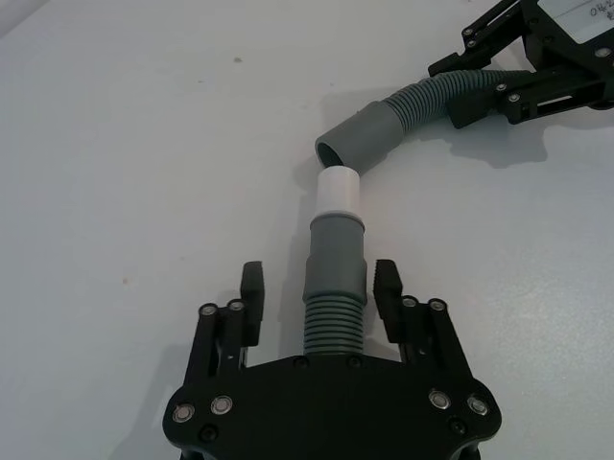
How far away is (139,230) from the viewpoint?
19.0 centimetres

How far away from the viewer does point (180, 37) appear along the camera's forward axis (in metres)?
0.26

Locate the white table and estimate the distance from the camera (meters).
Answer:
(145, 144), 0.215 meters

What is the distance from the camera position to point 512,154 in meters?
0.22

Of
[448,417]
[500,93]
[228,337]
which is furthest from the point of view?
[500,93]

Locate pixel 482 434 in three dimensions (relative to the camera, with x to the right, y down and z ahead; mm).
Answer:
(43, 49, 90)

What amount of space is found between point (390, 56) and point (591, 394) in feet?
0.75

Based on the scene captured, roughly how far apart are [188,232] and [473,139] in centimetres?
17.4

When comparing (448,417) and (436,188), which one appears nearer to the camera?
(448,417)

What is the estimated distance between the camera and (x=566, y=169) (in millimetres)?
226

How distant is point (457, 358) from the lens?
0.386ft

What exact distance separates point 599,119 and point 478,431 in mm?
261

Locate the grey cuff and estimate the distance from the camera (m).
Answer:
(364, 134), 0.188 m

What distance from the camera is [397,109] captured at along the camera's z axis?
196mm

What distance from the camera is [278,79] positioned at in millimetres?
246

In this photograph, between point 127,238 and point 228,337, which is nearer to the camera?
point 228,337

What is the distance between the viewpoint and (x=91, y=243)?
186 millimetres

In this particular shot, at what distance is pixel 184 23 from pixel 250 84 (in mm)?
78

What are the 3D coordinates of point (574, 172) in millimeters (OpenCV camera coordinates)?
(162, -36, 226)
